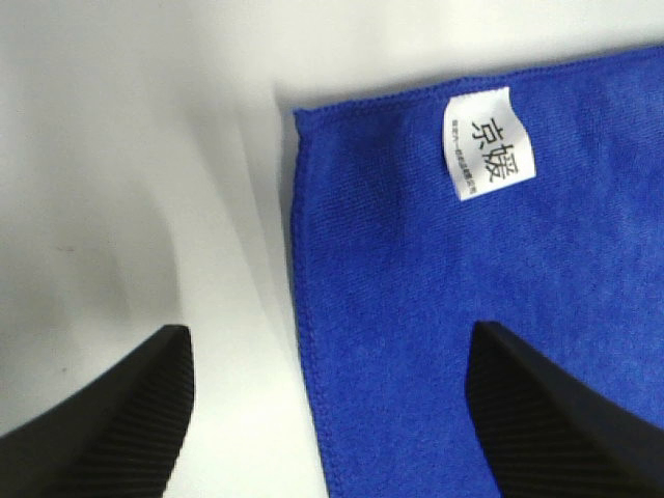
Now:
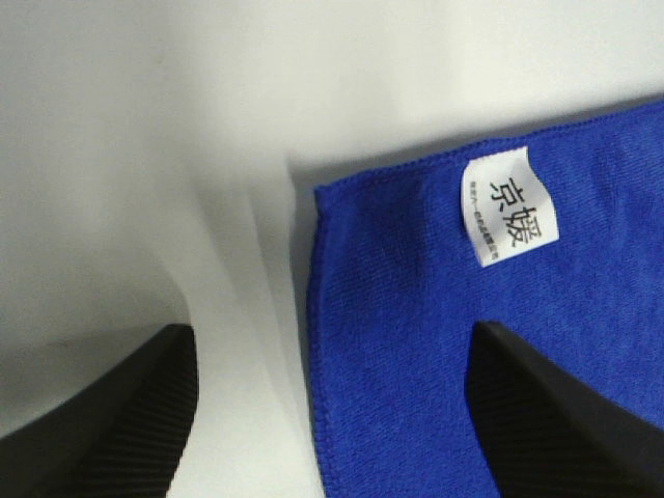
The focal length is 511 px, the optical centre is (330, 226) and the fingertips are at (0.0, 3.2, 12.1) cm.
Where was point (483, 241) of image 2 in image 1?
[462, 176]
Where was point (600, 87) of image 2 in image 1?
[587, 32]
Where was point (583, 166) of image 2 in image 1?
[567, 111]
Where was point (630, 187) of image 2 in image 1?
[614, 134]
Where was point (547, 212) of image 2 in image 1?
[524, 149]
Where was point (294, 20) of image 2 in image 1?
out of view
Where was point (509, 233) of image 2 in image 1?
[487, 169]
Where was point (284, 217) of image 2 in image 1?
[272, 143]
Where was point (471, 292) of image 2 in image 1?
[451, 227]
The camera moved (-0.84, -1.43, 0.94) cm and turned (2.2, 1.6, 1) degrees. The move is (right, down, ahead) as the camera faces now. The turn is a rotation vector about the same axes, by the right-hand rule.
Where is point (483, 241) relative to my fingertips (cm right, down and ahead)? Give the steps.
Same point in image 1: (462, 176)
Lens distortion: small
With the camera's turn undone = (462, 176) rotated by (-2.2, -1.6, -1) degrees = (446, 194)
Disparity in y = 194 - 241 = -47 px
Pixels from centre = 194 - 226 = -32 px
Depth = (focal length × move down - pixels from centre × move ahead) / disparity = (511 × (-1.43) - (-32) × 0.94) / (-47) = (-730.73 - (-30.08)) / (-47) = -700.65 / (-47) = 14.9 cm
Right of the camera = (x - centre x) × depth / focal length = (483 - 330) × 14.9 / 511 = 4.5 cm
Down from the camera = (y - centre y) × depth / focal length = (241 - 226) × 14.9 / 511 = 0.4 cm
From the fingertips = (right, down, depth) - fingertips = (4.5, 0.4, 14.9) - (0.0, 3.2, 12.1) = (4.5, -2.8, 2.8) cm
Between the fingers? no
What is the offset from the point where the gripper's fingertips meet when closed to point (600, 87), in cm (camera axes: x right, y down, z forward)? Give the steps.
Same point in image 1: (587, 32)
Lens distortion: small
With the camera's turn undone = (587, 32) rotated by (-2.2, -1.6, -1) degrees = (563, 52)
Disparity in x = 563 - 600 = -37 px
Pixels from centre = 563 - 330 = 233 px
Depth = (focal length × move right - pixels from centre × move ahead) / disparity = (511 × (-0.84) - 233 × 0.94) / (-37) = (-429.24 - 219.02) / (-37) = -648.26 / (-37) = 17.5 cm
Right of the camera ≈ 9.1 cm
Down from the camera ≈ -4.7 cm
From the fingertips = (right, down, depth) - fingertips = (9.1, -4.7, 17.5) - (0.0, 3.2, 12.1) = (9.1, -7.9, 5.4) cm
Between the fingers? no
